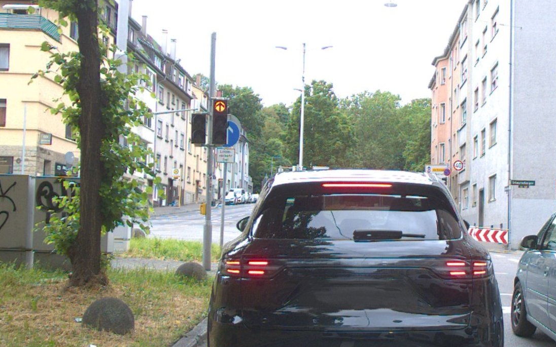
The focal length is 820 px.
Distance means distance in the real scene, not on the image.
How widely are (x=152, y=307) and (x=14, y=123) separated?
134ft

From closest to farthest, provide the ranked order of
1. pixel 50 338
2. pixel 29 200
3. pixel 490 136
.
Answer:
pixel 50 338, pixel 29 200, pixel 490 136

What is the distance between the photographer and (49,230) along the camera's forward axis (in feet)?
33.7

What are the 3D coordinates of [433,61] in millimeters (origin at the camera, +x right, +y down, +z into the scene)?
(12683, -8717, 65851)

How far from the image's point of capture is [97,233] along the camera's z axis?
10.2 m

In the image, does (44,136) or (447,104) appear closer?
(44,136)

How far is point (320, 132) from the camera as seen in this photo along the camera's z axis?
6229 cm

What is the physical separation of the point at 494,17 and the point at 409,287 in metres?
40.1

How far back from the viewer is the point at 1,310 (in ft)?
28.5

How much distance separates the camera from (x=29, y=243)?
12.8m

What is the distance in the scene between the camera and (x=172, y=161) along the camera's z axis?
8059 centimetres

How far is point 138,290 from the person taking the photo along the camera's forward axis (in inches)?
417

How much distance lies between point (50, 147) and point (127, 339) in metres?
43.7

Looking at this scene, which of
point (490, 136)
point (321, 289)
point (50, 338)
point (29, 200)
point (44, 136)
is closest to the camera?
point (321, 289)

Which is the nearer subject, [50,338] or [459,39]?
[50,338]

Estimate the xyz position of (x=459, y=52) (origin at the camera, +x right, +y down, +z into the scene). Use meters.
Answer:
(12.82, -8.20, 57.15)

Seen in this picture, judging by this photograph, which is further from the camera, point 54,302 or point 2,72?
point 2,72

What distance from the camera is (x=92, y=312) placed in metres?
7.91

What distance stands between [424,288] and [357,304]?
0.42 m

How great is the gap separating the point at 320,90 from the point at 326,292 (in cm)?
5811

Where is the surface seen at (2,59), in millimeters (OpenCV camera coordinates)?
(-15640, -6198, 48908)

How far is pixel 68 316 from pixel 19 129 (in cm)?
4147

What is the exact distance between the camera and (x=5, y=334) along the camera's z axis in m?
7.52
